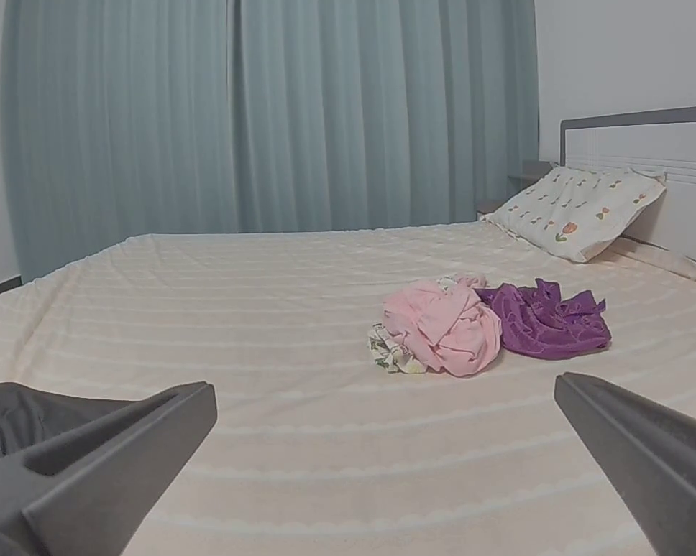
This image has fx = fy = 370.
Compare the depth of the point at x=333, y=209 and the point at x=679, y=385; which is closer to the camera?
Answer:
The point at x=679, y=385
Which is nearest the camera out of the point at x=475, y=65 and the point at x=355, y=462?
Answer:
The point at x=355, y=462
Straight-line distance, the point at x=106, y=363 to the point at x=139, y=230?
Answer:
5.3 ft
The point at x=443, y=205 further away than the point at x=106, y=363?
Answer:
Yes
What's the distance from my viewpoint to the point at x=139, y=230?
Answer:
6.6 ft
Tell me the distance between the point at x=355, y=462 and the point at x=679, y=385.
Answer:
1.6 ft
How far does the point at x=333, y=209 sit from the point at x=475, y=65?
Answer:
3.5 ft
